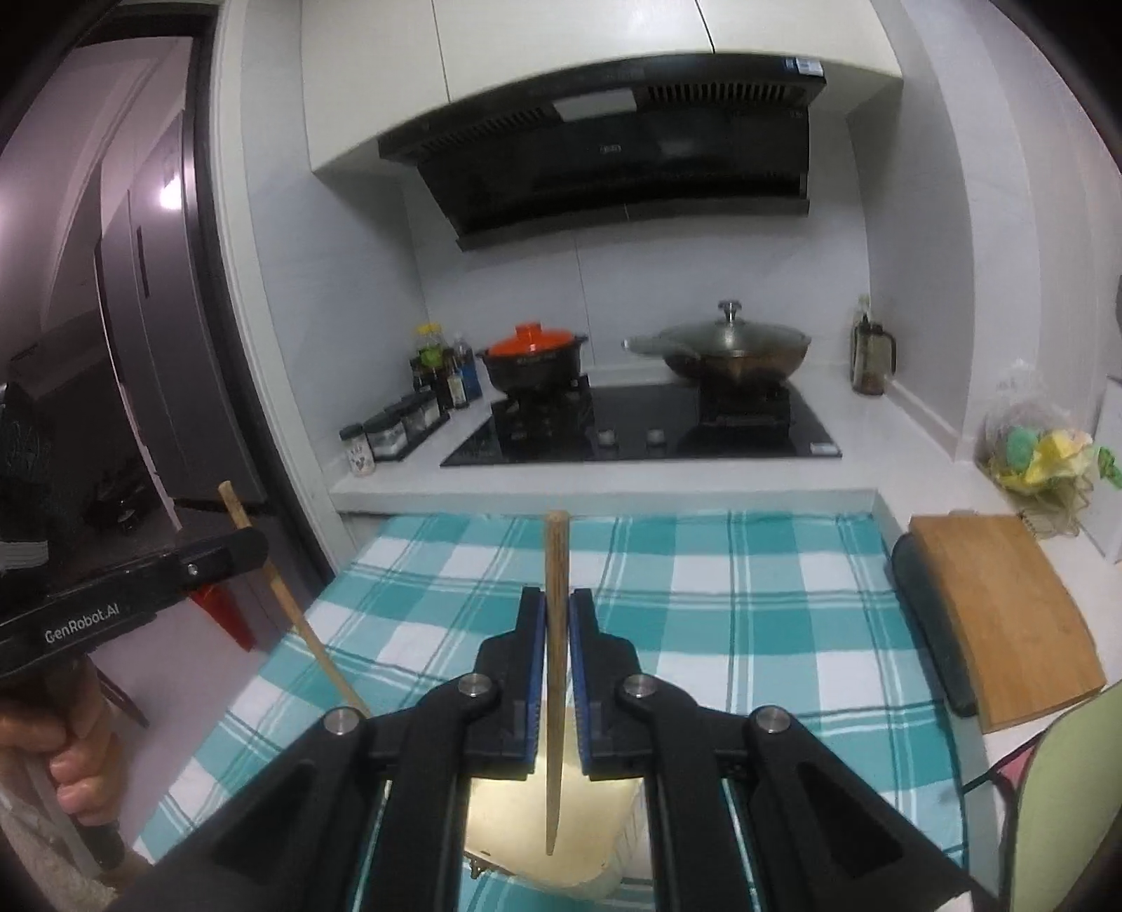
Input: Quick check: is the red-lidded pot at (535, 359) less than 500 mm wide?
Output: yes
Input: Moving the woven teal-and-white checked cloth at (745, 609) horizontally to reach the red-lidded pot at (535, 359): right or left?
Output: left
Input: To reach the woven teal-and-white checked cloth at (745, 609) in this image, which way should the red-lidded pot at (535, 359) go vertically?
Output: down
